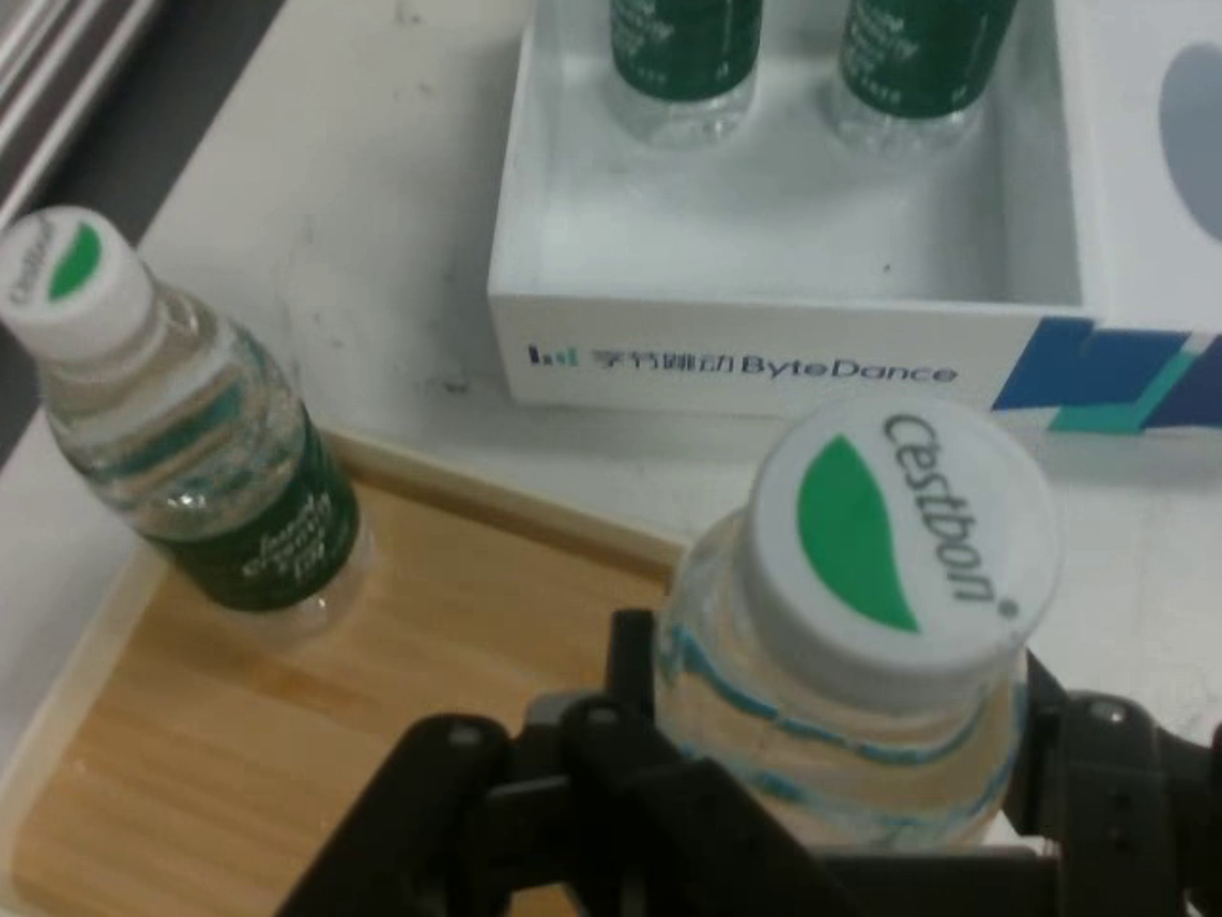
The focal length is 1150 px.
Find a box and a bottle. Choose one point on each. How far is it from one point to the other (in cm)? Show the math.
Box: at (1028, 276), depth ≈ 42.3 cm
Bottle: at (176, 415), depth ≈ 28.9 cm
Gap across the image ≈ 26.5 cm
Depth gap = 42.3 − 28.9 = 13.4 cm
Straight-line distance = √(gap across the image² + depth gap²) = √(26.5² + 13.4²) = 29.7 cm
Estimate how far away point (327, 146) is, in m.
0.502
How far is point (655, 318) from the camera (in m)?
0.381
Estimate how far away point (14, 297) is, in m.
0.251
